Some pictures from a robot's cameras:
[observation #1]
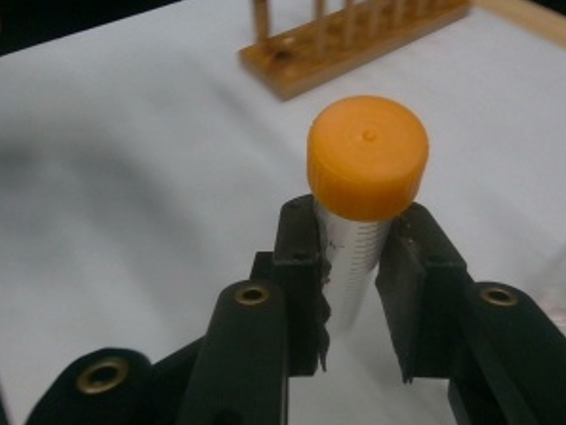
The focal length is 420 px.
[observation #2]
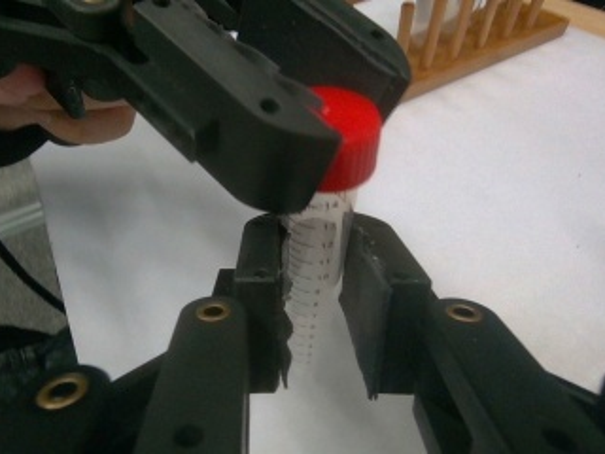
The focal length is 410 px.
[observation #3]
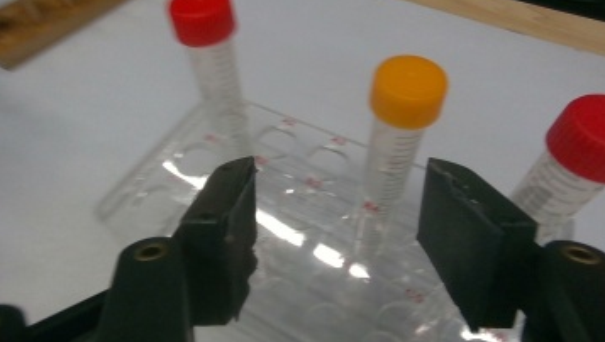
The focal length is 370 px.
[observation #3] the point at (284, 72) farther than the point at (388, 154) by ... 0.174 m.
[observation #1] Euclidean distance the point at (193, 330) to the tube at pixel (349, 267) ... 0.161 m.
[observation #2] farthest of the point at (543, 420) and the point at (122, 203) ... The point at (122, 203).
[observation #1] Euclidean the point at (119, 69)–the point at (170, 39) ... 0.062 m.
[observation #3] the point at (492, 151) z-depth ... 0.241 m.
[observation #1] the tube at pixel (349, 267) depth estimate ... 0.086 m.
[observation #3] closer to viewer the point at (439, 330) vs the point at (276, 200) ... The point at (276, 200).
